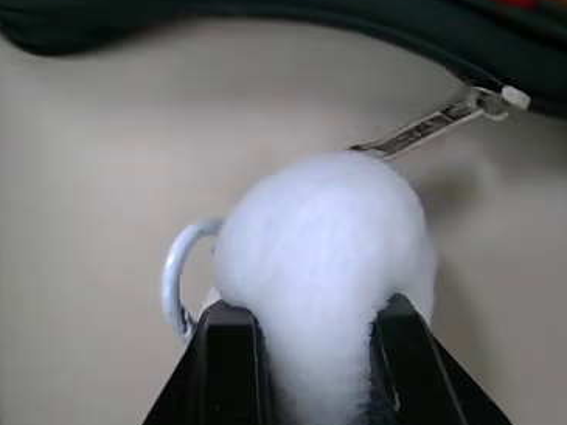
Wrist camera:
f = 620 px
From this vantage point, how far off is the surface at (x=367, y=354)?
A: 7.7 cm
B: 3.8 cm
A

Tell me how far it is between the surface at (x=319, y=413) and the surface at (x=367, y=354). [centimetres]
1.0 cm

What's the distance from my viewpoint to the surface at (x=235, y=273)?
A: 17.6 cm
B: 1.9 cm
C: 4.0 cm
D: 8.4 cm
D

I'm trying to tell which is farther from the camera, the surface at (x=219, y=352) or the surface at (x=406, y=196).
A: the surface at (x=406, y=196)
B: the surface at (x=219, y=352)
A

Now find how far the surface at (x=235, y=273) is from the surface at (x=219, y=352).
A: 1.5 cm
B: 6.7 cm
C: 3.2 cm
A

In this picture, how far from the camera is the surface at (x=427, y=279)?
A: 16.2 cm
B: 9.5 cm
B

